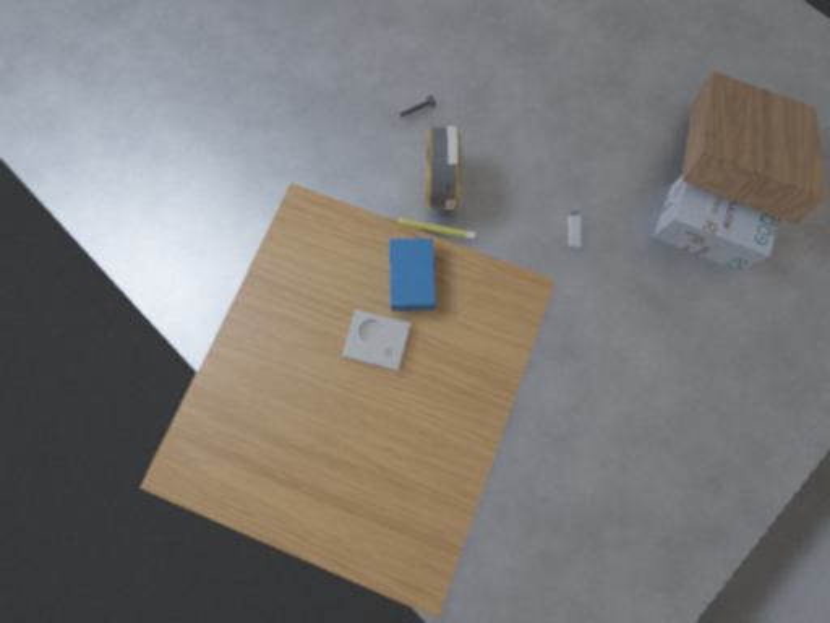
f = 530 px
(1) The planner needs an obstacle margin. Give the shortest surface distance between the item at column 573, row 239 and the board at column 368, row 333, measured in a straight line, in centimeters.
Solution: 19.5 centimetres.
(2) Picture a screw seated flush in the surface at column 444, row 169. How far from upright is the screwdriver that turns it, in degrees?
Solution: 30 degrees.
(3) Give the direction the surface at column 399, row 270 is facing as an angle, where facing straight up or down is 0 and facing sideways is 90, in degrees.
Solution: 1 degree.
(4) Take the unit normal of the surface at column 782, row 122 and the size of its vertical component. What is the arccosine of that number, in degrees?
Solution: 23 degrees.
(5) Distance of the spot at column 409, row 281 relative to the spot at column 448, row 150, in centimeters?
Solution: 13.7 centimetres.
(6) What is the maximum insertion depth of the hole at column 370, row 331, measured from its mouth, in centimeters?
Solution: 0.6 centimetres.
